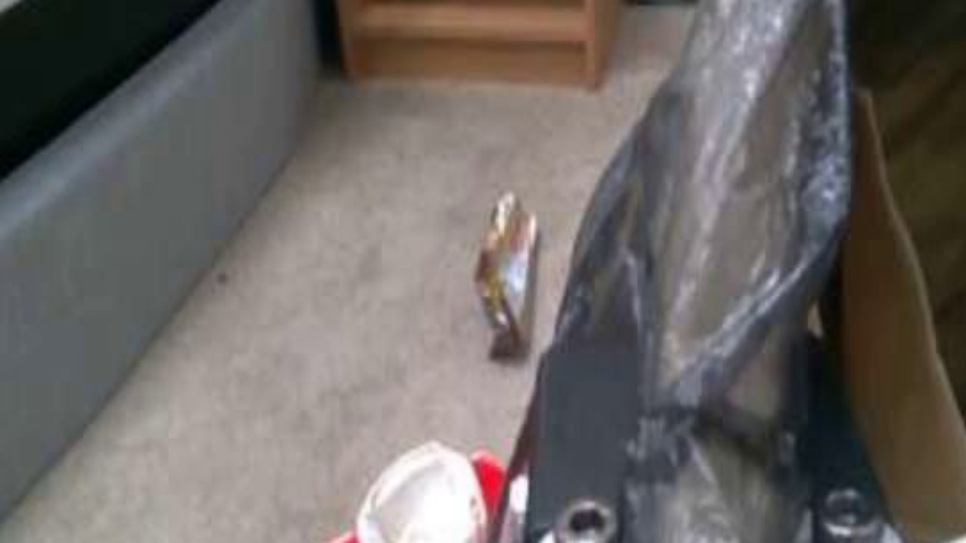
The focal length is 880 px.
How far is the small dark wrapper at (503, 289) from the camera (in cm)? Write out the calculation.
Actual size ≈ 18.6 cm
Edge pixels: (499, 357), (511, 193)
Apparent size = √((511 − 499)² + (357 − 193)²) = 164 px
Depth = focal length × actual size / apparent size = 880 × 18.6 / 164 = 99.8 cm
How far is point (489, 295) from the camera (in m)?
0.90
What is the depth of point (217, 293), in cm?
94.0
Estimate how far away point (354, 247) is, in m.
1.01
